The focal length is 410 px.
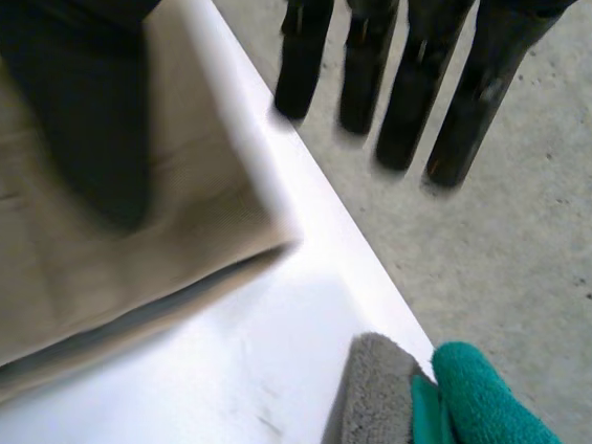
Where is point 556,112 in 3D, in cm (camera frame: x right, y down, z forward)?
(30.5, -12.8, 47.5)

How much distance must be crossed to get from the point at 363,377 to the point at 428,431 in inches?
2.36

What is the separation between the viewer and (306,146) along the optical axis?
0.57 m

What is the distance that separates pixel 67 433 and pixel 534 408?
644 mm

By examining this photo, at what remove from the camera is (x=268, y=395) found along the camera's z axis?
22.0cm

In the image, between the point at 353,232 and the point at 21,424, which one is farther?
the point at 353,232

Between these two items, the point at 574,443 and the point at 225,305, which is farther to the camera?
the point at 574,443

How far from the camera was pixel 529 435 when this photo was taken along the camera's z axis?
0.648ft

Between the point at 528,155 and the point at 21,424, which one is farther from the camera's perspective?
the point at 528,155

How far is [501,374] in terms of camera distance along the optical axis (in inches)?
22.88

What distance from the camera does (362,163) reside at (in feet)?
1.81

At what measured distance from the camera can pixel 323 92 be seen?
0.54 meters

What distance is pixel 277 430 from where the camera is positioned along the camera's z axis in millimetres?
210

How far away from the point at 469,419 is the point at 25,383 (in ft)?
0.69

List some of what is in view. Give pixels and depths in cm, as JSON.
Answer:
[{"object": "grey cloth", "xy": [372, 423], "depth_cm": 22.4}]

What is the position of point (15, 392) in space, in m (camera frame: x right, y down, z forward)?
(-0.084, 0.051, 0.123)

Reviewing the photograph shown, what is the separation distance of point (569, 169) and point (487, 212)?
0.10 m

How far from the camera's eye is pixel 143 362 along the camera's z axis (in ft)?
0.54
